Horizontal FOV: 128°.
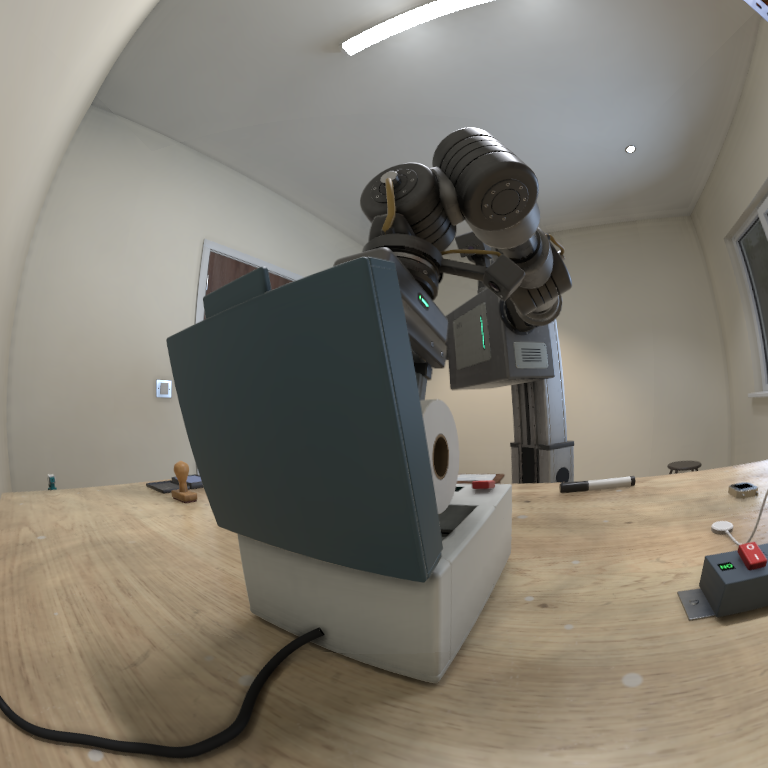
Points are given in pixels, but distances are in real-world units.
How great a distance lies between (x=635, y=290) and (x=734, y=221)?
3.816 feet

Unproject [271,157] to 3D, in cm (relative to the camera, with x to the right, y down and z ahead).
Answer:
(-71.0, -143.0, 176.6)

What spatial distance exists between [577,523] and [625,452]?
2806mm

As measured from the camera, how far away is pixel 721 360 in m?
1.964

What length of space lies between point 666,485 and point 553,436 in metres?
0.569

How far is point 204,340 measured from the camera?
159 millimetres

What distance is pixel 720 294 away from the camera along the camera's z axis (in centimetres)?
186.9

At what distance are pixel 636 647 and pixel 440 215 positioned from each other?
34.8cm

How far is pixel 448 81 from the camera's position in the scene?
4.091 feet

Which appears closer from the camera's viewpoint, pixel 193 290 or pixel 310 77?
pixel 310 77

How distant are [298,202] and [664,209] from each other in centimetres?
320.0

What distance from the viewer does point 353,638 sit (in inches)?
6.16

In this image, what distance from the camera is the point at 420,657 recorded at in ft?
0.446

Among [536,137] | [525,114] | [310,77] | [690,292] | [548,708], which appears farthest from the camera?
[690,292]

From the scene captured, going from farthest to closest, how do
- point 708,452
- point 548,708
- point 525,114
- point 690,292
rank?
point 690,292, point 708,452, point 525,114, point 548,708

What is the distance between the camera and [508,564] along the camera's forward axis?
28.0 cm

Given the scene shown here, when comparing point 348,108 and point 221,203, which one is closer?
point 348,108

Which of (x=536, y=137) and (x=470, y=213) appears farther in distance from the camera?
(x=536, y=137)

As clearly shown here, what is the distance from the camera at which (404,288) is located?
226 millimetres

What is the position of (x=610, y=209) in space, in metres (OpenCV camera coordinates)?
(1.985, -1.529, 2.287)

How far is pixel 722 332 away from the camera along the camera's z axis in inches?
76.72

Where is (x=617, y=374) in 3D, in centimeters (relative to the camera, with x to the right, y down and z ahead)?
(201.7, -8.2, 250.0)

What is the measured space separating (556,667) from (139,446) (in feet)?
5.508
